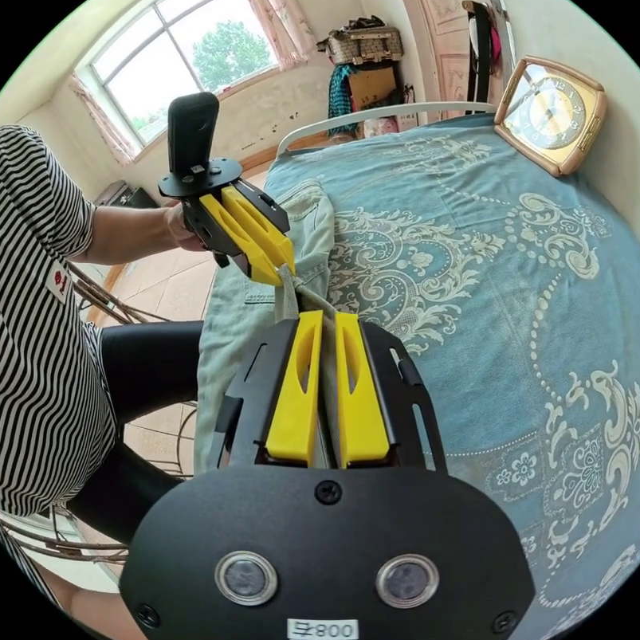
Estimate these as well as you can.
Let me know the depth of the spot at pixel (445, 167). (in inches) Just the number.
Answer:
17.2
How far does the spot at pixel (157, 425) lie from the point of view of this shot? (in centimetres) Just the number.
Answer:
104.7
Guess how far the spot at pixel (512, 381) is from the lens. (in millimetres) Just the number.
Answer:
207
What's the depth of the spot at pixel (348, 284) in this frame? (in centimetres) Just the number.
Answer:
35.6
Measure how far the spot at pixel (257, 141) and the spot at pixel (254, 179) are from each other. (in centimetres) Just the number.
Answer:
64.1
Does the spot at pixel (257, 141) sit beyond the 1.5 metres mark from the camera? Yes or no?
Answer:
Yes
